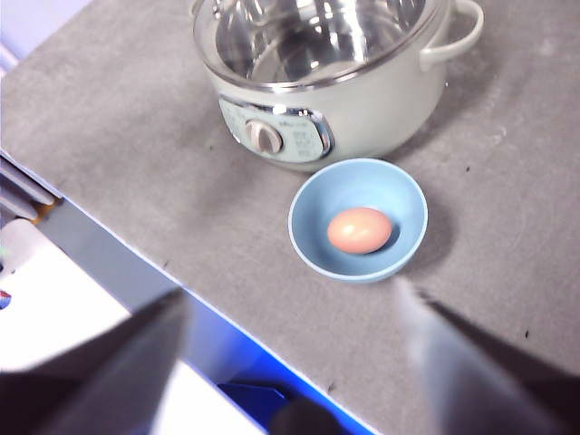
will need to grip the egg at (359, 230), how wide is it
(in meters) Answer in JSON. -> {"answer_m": 0.057}
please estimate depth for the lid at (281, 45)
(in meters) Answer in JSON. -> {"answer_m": 0.478}
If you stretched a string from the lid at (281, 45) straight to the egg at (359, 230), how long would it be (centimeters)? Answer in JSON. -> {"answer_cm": 25.1}
